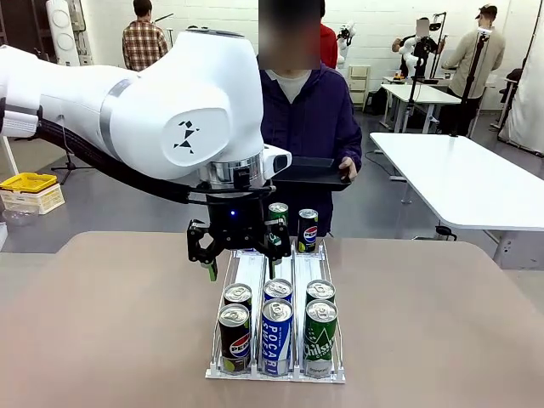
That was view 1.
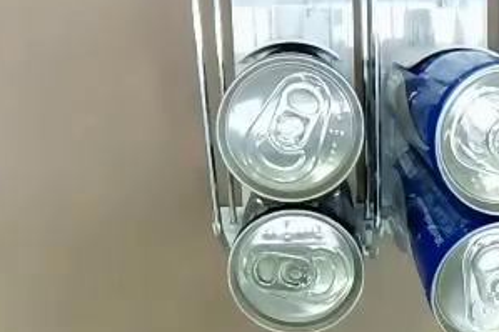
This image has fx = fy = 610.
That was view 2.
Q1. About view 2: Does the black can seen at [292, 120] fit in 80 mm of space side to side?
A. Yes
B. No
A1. A. Yes

